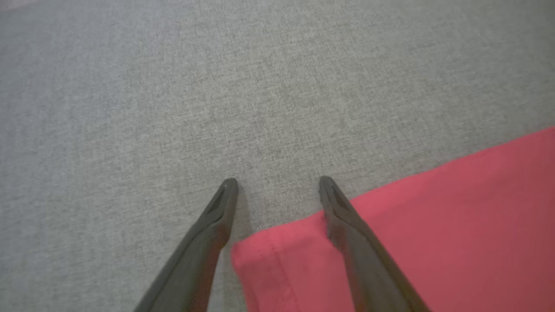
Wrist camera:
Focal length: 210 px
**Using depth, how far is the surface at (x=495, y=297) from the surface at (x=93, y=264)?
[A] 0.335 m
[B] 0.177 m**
[B]

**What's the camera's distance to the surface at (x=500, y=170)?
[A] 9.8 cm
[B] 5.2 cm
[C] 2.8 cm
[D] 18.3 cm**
[A]

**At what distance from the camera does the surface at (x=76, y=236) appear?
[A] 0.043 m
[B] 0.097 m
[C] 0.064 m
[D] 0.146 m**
[B]

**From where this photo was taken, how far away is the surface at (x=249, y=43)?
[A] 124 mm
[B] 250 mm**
[A]

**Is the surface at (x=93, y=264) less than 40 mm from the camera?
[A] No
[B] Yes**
[A]

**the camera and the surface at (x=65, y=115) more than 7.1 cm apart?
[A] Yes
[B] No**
[A]

